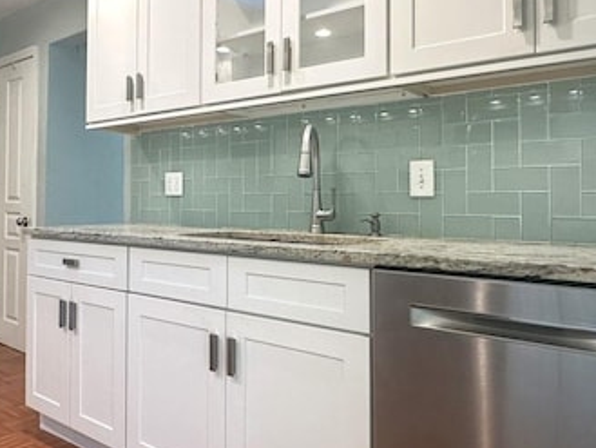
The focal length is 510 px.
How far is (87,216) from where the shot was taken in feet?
11.4

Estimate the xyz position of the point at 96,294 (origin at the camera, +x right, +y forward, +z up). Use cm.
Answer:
(-77, 184, -27)

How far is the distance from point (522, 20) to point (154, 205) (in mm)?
1791

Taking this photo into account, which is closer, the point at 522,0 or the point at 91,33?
the point at 522,0

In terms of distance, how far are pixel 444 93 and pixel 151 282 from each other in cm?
116

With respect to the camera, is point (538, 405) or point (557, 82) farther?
point (557, 82)

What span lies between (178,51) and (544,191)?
140 cm

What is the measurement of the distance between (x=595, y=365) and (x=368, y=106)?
3.65 feet

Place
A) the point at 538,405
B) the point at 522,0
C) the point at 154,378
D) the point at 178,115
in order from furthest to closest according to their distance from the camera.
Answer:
1. the point at 178,115
2. the point at 154,378
3. the point at 522,0
4. the point at 538,405

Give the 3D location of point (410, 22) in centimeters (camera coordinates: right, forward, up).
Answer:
(31, 153, 60)

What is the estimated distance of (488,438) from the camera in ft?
3.89

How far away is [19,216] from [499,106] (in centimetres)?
303

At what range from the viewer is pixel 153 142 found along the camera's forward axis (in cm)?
252

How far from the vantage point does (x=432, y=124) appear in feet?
5.90

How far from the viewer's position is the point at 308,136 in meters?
1.83

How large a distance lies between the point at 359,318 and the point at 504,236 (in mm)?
637

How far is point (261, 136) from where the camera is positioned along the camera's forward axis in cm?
217

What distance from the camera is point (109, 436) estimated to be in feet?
6.01

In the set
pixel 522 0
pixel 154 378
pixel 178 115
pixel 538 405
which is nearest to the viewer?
pixel 538 405

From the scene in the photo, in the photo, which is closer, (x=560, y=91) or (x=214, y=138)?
(x=560, y=91)

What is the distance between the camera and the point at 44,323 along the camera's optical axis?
6.67ft

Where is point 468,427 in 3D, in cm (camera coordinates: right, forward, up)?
(34, 120, -42)

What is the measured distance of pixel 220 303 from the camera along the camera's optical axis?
154 centimetres
